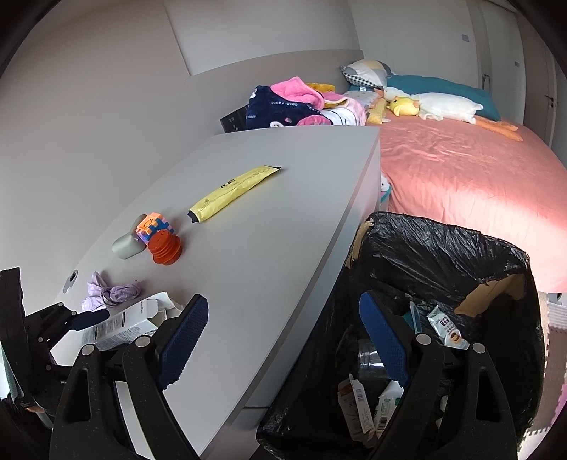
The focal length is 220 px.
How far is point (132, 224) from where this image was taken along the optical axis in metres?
0.36

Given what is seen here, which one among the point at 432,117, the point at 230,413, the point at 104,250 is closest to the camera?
the point at 230,413

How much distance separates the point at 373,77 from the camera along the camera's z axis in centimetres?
129.6

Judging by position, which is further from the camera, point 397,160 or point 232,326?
point 397,160

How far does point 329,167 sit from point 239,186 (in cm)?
13.3

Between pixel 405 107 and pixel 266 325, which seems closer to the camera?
pixel 266 325

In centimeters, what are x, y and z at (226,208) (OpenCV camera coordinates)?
(-8.0, -4.2, 29.6)

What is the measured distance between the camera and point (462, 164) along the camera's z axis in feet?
2.17

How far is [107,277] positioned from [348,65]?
222.5 cm

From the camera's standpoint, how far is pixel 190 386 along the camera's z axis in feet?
0.46

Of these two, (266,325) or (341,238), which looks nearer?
(266,325)

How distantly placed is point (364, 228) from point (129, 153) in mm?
550

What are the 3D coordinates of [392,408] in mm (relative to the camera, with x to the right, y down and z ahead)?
(186, 290, 251)

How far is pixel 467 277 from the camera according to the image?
0.28 metres

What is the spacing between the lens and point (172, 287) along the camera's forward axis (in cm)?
22.0

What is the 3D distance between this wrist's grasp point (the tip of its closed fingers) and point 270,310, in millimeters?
54

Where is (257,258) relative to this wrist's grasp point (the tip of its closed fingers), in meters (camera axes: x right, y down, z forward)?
(-0.027, -0.016, 0.090)

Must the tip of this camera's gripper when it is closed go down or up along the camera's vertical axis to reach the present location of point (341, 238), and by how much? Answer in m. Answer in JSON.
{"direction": "up", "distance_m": 0.036}

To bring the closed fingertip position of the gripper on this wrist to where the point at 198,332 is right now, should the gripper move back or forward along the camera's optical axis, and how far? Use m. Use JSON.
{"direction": "back", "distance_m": 0.033}

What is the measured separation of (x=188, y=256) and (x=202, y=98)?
0.56 m

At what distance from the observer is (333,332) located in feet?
0.93

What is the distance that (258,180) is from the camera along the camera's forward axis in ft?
1.00

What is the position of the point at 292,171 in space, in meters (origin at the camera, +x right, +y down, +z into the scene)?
(0.014, -0.102, 0.319)

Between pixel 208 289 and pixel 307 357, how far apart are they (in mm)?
132

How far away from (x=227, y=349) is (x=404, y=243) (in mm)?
310

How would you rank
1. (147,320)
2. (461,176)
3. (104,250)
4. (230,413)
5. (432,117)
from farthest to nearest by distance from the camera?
1. (432,117)
2. (461,176)
3. (104,250)
4. (147,320)
5. (230,413)

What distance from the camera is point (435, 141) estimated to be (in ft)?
2.70
